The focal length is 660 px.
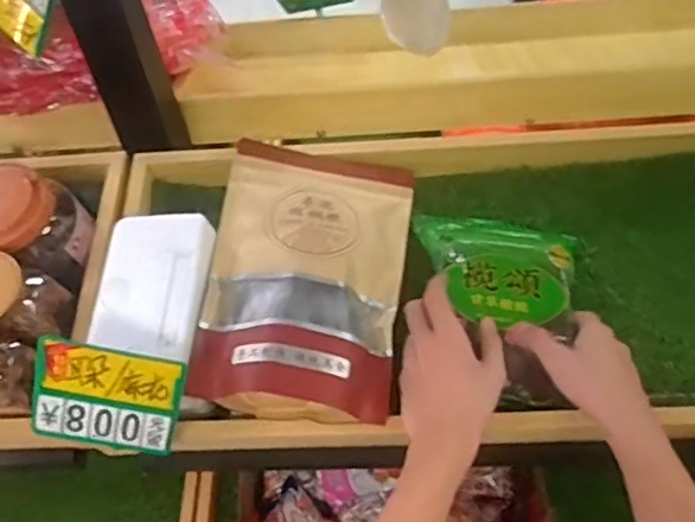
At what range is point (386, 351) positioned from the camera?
61.5cm

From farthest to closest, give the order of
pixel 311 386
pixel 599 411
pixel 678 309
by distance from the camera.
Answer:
1. pixel 678 309
2. pixel 311 386
3. pixel 599 411

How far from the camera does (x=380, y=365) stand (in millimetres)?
605

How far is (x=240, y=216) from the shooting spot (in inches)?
26.32

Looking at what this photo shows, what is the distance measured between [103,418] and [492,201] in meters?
0.46

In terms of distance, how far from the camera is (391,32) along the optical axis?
68.7 centimetres

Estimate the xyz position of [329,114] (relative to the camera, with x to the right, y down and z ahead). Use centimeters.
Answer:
(-2.4, -19.0, 86.2)

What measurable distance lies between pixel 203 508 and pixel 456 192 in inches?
21.46

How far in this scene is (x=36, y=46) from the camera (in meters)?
0.71

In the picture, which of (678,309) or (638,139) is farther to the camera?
(638,139)

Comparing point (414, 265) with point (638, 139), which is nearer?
point (414, 265)

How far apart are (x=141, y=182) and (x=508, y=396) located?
1.501 feet

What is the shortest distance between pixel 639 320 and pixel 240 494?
0.57 metres

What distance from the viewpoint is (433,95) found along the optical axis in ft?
2.74

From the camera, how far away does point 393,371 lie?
1.989 feet

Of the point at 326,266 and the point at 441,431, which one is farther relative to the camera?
the point at 326,266

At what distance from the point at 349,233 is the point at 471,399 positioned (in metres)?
0.20

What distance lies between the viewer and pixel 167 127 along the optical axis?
0.76 metres

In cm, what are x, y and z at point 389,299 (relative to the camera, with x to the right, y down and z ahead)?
(4.1, 3.8, 64.7)

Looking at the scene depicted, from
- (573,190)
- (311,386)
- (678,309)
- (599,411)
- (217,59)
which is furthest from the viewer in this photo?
(217,59)

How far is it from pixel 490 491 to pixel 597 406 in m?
0.43

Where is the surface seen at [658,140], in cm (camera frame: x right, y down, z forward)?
(35.0, -13.6, 74.7)

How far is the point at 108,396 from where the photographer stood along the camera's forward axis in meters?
0.55
